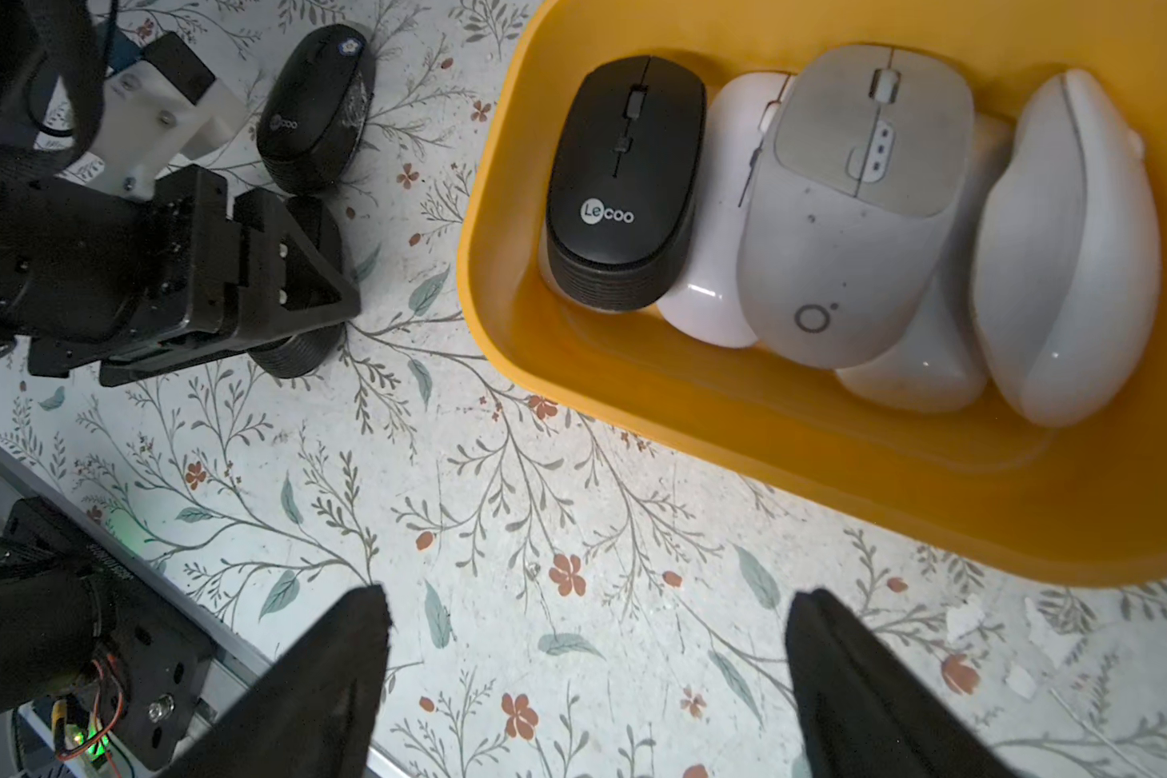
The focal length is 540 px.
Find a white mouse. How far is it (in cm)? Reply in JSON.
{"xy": [1066, 254], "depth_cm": 15.9}
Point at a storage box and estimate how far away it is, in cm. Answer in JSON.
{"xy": [1109, 501], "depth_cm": 16.3}
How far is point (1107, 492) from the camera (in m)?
0.167
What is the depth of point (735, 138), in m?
0.228
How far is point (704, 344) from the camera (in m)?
0.241
